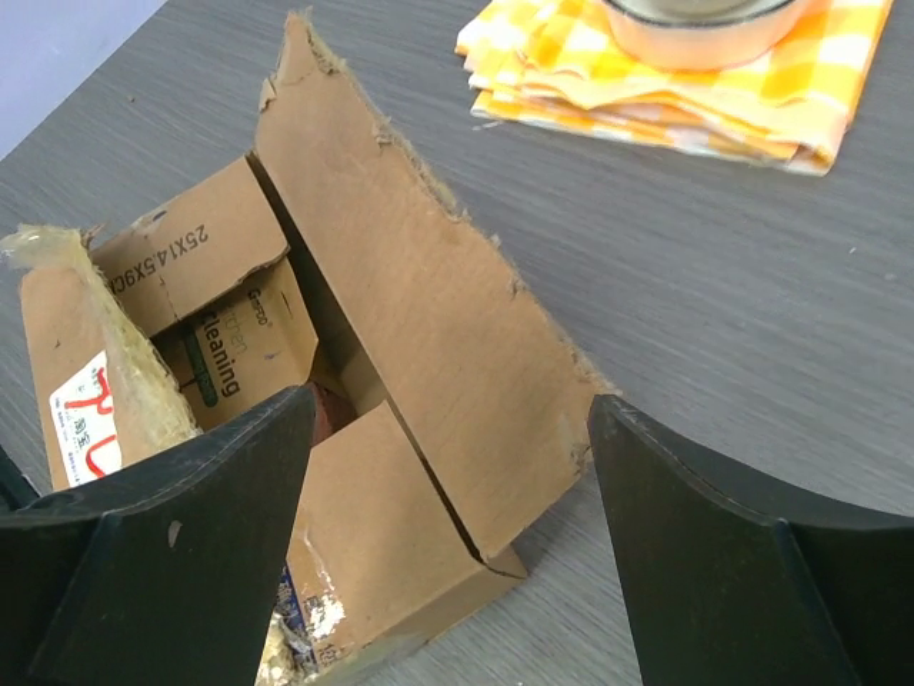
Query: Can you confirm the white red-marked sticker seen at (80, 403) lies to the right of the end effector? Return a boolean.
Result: False
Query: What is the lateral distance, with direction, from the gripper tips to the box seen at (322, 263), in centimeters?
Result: Left by 5.9 cm.
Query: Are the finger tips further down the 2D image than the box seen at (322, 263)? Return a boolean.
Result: True.
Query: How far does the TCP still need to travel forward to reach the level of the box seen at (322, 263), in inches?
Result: 4.1 in.
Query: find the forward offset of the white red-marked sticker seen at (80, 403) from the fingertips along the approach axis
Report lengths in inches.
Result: 2.2 in.
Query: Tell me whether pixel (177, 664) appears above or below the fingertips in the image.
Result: Below.
